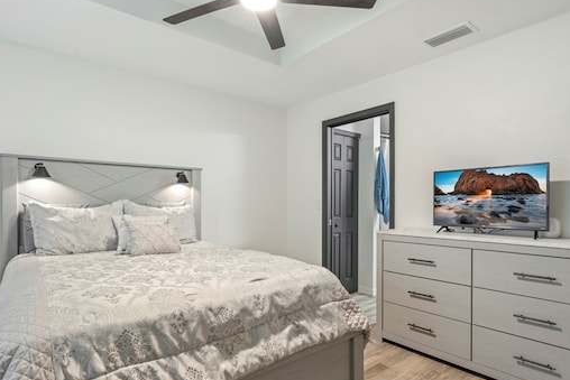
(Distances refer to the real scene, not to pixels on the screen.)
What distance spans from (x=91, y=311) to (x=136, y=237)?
1.43 m

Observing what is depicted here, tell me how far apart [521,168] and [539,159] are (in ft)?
0.89

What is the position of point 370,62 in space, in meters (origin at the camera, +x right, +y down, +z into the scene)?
(0.80, -1.19, 3.16)

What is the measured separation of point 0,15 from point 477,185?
3.70 meters

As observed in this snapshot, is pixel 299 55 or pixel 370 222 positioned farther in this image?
pixel 370 222

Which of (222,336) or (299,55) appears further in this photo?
(299,55)

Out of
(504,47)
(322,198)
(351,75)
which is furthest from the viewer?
(322,198)

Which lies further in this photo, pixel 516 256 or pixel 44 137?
pixel 44 137

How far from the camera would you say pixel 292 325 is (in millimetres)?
1597

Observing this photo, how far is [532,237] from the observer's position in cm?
243

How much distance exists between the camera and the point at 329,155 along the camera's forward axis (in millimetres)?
4156

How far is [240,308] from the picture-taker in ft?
4.72

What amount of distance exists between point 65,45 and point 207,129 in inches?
60.6

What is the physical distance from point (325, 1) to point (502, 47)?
1.61 metres

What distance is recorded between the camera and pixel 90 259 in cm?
227

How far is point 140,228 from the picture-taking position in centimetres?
260

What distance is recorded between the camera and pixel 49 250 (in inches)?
96.5

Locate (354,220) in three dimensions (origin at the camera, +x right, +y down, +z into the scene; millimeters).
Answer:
(949, 425, 4549)

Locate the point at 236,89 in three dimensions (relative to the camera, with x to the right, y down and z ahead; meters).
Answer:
(-0.58, -1.18, 3.91)

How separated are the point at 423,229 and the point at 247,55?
2.25m

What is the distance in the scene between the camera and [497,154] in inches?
105

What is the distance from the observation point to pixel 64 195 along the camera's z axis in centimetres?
289

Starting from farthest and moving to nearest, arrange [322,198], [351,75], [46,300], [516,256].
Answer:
1. [322,198]
2. [351,75]
3. [516,256]
4. [46,300]
